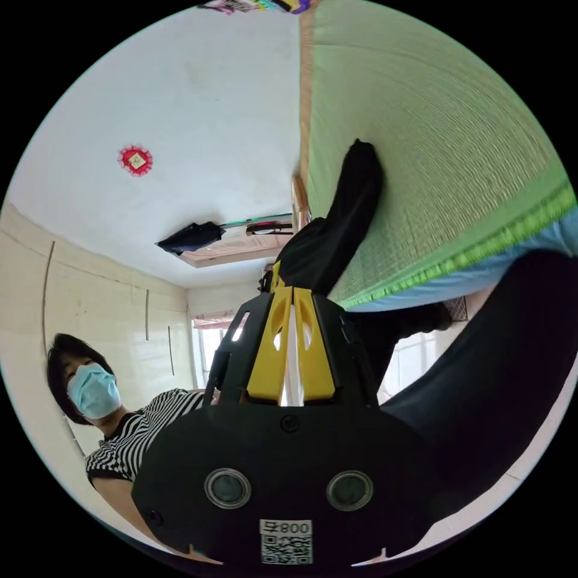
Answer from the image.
When the spot at (220, 190) and the spot at (229, 309) are compared by distance to the camera, the closer is the spot at (220, 190).
When the spot at (191, 309) and the spot at (224, 236) are compared by distance to the camera, the closer is the spot at (224, 236).
When the spot at (185, 244) and the spot at (194, 263) are compared by distance to the camera, the closer is the spot at (185, 244).
The spot at (196, 369) is at a depth of 385 cm.
